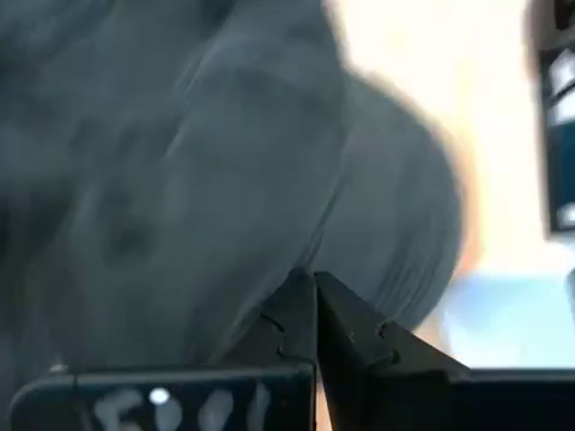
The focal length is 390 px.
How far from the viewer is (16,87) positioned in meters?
0.139

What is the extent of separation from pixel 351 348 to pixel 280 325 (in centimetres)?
1.3

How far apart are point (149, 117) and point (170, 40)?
4.0 cm

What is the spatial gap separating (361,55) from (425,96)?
2.10 inches

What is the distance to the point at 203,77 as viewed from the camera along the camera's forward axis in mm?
167

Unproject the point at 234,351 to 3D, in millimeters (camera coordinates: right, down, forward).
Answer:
(-9, 22, 62)

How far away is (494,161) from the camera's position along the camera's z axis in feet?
0.881

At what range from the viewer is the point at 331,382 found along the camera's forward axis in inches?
3.22

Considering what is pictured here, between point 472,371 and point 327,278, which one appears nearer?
point 472,371

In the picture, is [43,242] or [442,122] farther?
[442,122]

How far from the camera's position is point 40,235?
13.0 centimetres

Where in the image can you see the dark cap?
[254, 240]

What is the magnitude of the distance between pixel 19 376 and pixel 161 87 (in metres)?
0.116

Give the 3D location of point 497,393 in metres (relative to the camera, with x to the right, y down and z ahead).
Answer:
(0.020, 0.017, 0.037)

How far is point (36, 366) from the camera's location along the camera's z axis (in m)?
0.120

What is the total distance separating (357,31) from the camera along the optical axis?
0.758 ft

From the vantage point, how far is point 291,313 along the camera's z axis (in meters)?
0.077

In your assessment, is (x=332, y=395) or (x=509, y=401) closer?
(x=509, y=401)
